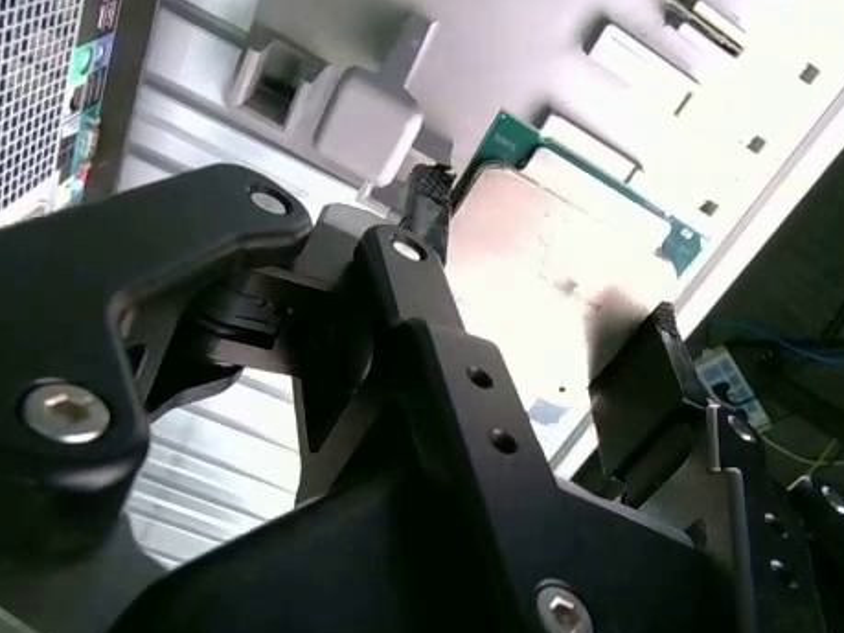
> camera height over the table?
The camera is at 38.4 cm.
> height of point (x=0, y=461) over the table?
It's 34.2 cm up.
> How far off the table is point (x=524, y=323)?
Its height is 25.7 cm.
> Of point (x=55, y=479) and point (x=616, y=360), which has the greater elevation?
It's point (x=55, y=479).
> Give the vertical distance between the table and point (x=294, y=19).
It's 0.0 cm up.
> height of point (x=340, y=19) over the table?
Its height is 0.0 cm.
